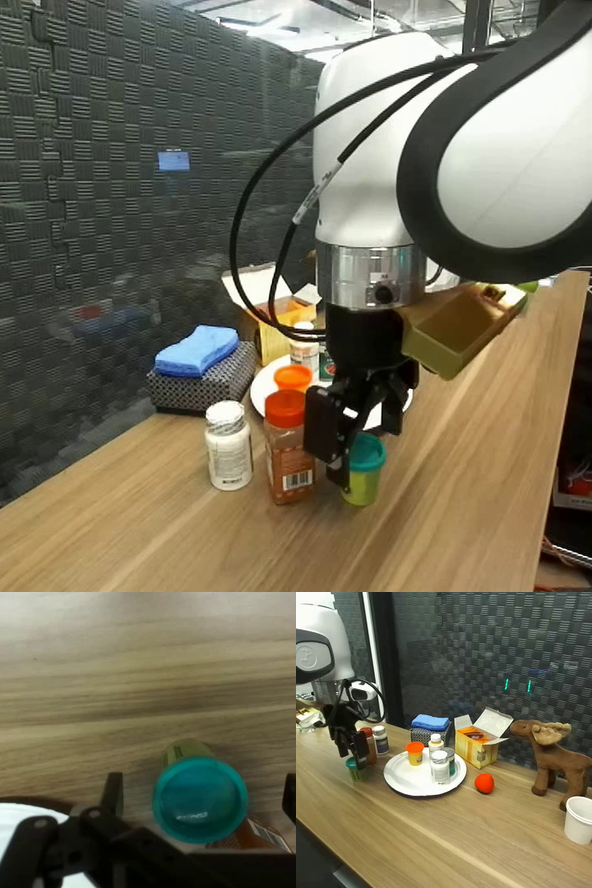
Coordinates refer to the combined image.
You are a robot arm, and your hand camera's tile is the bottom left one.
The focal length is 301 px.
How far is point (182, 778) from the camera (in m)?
0.160
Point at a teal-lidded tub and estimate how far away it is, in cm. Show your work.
Position in the image: (199, 799)
Edge pixels: (157, 780), (247, 810)
Span in pixels = √((247 - 157)² + (810 - 780)²) = 95 px
True span ≈ 5.2 cm
Distance from the camera = focal length × true span / span in pixels = 301 × 5.2 / 95 = 16.5 cm
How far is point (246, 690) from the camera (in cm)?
19.6
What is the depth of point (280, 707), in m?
0.199
